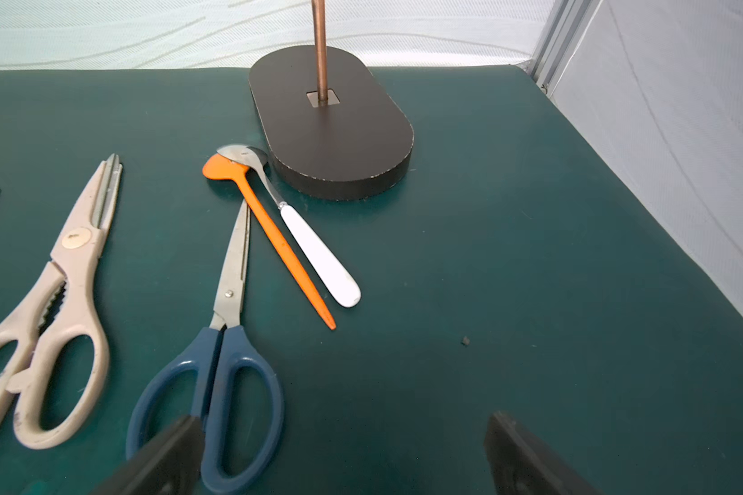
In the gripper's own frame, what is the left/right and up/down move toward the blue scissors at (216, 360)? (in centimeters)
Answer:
You'd move 6.7 centimeters to the left and 2.9 centimeters down.
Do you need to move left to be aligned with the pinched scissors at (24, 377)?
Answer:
yes
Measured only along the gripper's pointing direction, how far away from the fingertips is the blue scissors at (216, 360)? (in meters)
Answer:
0.064 meters.
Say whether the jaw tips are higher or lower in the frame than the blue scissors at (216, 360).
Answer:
In the frame, the jaw tips appear lower than the blue scissors at (216, 360).
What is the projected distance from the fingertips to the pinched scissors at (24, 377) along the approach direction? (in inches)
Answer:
2.0 inches more.
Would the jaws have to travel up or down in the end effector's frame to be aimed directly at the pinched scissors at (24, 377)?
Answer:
It's down in the gripper's frame.
